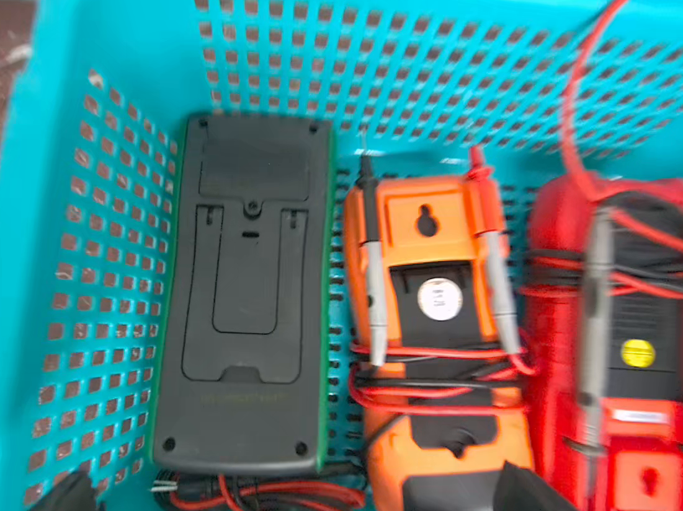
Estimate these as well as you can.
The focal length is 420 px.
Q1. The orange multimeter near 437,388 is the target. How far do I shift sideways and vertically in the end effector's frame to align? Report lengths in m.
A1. 0.066 m to the right, 0.055 m down

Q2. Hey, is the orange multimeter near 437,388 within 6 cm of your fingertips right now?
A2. no

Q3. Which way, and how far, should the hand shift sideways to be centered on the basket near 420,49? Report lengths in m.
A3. 0.057 m to the right

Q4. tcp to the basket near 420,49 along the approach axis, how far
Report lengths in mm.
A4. 150 mm

